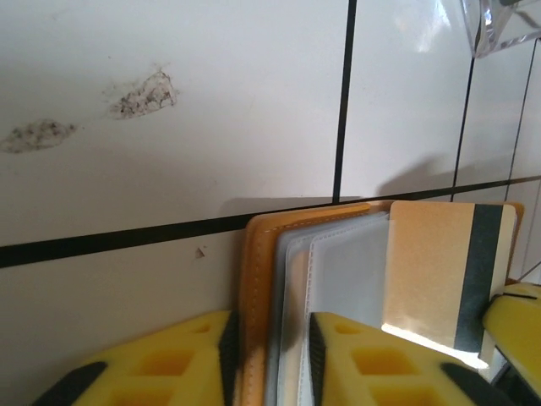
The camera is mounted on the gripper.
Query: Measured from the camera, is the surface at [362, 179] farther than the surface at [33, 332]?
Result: Yes.
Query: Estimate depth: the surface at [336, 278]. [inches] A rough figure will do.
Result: ~4 inches.
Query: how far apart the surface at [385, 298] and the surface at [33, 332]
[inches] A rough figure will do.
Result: ~5 inches.
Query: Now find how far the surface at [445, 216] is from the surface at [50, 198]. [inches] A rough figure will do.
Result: ~5 inches.
